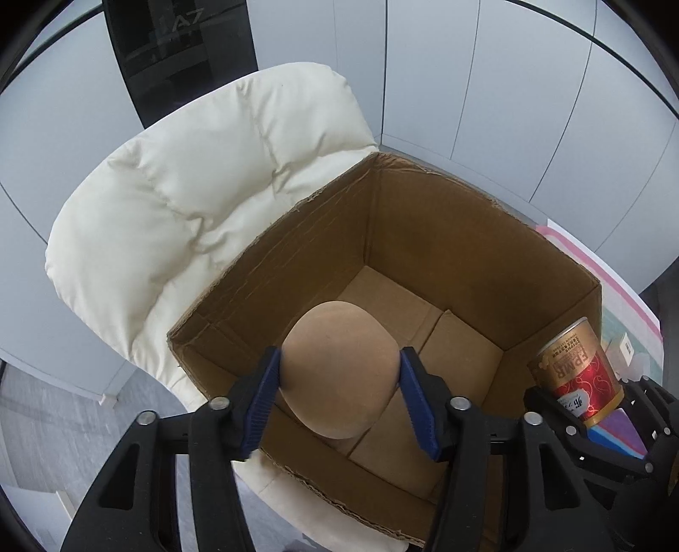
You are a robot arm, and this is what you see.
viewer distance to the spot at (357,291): 16.2 in
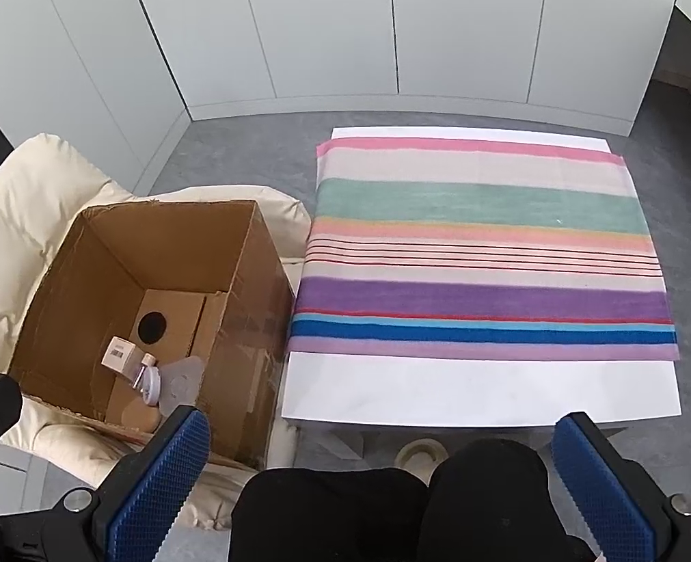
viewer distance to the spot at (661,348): 18.4 in
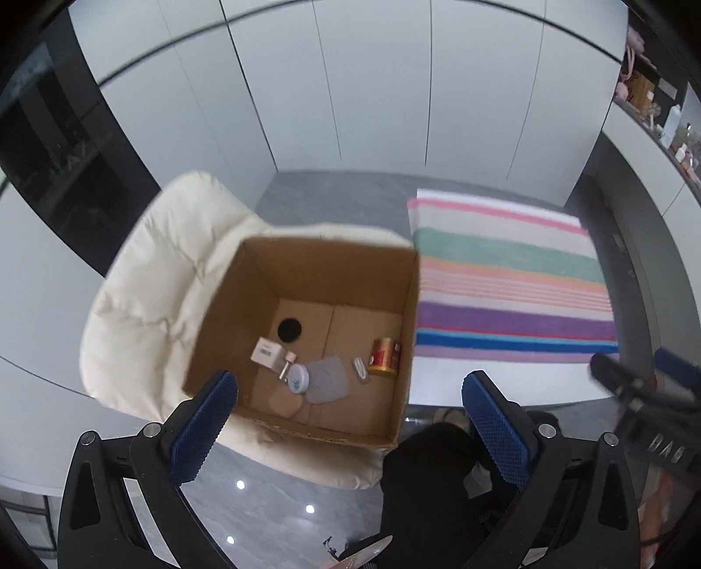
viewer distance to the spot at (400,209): 49.4 in
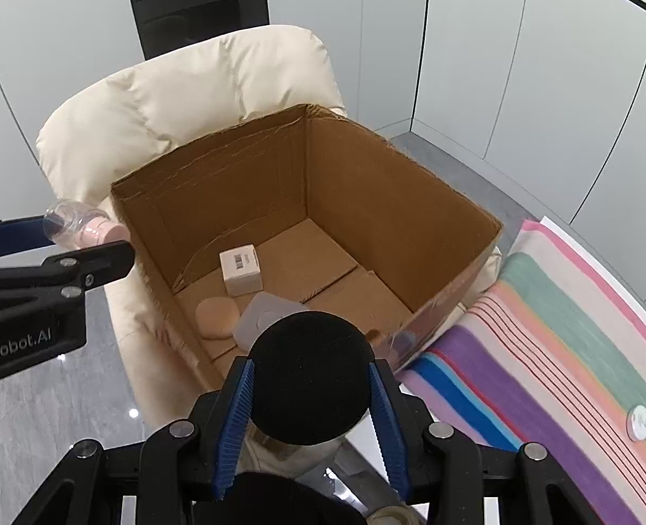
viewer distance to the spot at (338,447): 14.8 in
